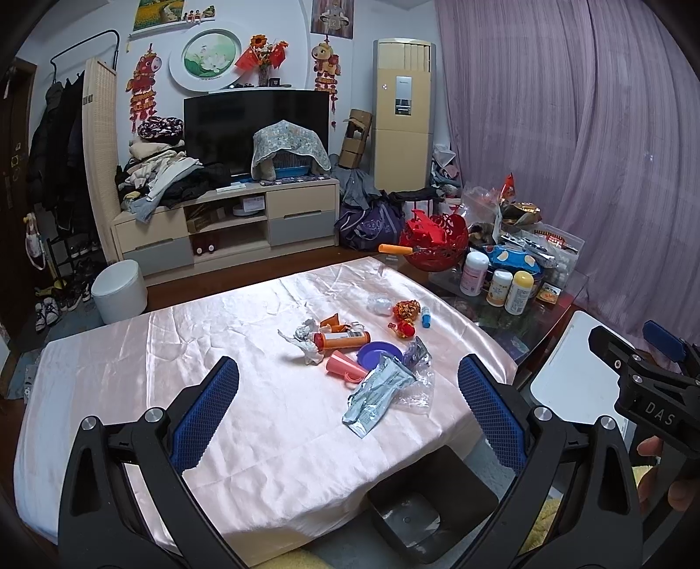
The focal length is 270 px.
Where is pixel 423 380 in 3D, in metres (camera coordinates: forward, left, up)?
(0.414, -0.120, -0.163)

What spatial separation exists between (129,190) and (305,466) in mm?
1838

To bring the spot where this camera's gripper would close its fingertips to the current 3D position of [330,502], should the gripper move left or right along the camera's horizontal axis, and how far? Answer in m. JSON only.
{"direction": "left", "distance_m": 0.024}

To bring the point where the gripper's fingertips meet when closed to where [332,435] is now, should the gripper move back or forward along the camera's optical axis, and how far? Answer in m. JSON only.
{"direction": "forward", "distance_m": 0.197}

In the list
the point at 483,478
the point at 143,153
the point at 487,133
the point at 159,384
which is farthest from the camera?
the point at 487,133

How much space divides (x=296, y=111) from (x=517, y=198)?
5.674 feet

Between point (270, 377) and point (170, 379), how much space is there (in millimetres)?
186

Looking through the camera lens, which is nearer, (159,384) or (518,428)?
(518,428)

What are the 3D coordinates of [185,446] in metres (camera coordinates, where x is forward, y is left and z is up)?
(0.060, 0.051, -0.051)

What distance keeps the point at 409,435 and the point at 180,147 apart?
1943mm

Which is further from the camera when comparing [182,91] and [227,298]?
[182,91]

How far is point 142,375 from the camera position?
364mm

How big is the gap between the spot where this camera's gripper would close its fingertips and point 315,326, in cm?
38.0

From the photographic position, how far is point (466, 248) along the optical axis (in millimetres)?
705

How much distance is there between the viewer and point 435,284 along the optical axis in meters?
0.704

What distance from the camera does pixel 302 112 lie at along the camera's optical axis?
170.7 cm

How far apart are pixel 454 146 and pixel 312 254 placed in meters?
1.504

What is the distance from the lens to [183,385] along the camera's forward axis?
1.216 feet

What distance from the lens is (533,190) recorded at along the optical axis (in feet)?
4.809

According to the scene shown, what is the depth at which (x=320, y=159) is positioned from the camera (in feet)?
5.371

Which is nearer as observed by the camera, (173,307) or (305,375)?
(305,375)

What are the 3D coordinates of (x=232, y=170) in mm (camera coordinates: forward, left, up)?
(1623, 815, 768)

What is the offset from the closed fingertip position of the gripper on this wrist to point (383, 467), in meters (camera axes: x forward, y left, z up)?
(0.155, -0.042, -0.204)

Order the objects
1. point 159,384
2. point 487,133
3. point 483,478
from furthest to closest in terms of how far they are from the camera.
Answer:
point 487,133 → point 483,478 → point 159,384

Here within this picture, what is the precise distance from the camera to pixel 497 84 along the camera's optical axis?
4.474 feet

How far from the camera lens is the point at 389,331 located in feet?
1.733

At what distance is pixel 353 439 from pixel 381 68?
7.422 ft
